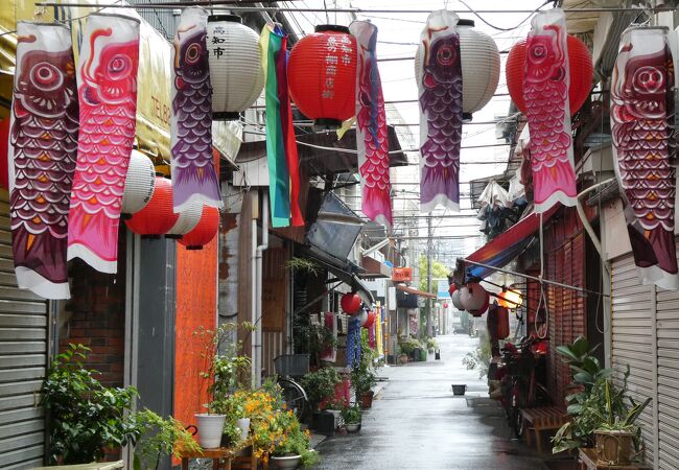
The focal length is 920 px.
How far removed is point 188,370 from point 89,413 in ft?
16.9

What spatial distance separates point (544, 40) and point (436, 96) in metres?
0.87

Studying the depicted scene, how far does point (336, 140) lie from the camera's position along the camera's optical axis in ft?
56.8

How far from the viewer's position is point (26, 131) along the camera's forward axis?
19.8 feet

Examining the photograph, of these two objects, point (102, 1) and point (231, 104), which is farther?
point (102, 1)

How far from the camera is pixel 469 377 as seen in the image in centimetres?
4366

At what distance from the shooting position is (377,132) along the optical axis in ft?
23.4

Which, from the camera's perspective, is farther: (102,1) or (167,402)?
(167,402)

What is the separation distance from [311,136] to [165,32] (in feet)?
14.6

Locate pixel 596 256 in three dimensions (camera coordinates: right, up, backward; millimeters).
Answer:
(4418, -367, -15742)

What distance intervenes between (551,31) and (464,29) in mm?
648

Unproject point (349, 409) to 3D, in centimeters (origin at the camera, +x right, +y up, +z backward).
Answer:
(23, -403, -2114)

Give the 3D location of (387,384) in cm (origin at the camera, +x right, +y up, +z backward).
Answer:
(198, -625, -3828)

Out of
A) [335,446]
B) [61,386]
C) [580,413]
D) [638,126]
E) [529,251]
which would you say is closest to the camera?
[638,126]

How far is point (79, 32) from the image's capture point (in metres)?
8.21

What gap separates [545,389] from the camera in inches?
816

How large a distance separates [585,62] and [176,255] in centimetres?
741

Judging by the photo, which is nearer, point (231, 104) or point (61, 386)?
point (231, 104)

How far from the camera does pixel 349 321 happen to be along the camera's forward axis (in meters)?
26.7

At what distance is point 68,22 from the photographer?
7777 mm

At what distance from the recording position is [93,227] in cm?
606

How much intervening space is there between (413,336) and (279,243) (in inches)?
2311

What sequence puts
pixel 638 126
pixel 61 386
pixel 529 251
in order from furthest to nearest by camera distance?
pixel 529 251, pixel 61 386, pixel 638 126
